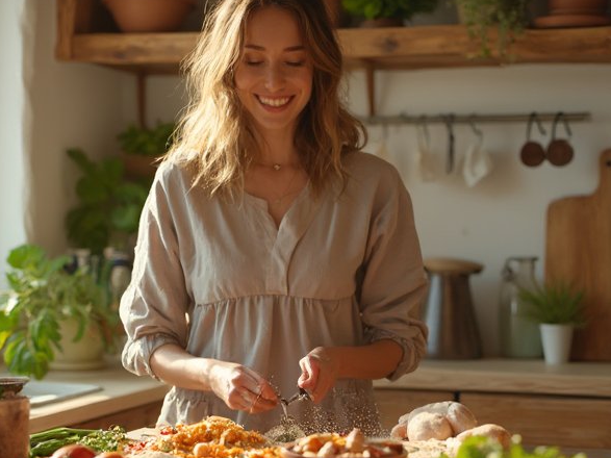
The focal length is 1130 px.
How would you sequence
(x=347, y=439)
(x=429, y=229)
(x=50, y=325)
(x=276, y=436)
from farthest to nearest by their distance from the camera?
1. (x=429, y=229)
2. (x=50, y=325)
3. (x=276, y=436)
4. (x=347, y=439)

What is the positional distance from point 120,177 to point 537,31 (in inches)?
58.0

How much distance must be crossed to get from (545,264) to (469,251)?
0.26m

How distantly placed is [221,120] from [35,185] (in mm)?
1665

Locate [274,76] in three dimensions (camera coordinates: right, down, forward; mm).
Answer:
(-54, -264, 1960)

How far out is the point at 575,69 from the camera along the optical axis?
3.63m

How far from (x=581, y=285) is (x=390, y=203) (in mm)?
1708

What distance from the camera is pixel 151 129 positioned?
4.07 m

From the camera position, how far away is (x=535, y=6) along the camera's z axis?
3.62 m

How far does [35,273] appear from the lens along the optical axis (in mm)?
3312

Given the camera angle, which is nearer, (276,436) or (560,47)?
(276,436)

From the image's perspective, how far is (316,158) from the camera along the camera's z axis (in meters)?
2.08

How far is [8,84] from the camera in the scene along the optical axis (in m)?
3.54

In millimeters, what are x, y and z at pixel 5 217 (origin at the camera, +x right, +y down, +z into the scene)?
(-931, -37, 3562)

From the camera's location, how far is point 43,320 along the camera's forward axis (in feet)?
10.5

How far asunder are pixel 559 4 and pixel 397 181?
1448 mm

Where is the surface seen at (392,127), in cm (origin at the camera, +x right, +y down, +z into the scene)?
(30, -34, 380)

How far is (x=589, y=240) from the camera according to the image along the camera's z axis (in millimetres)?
3574

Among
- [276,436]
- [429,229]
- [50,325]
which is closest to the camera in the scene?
[276,436]

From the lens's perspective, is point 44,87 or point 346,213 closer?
point 346,213

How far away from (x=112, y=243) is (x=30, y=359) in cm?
74

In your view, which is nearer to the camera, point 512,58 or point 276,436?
point 276,436

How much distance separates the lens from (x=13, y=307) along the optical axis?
3249mm
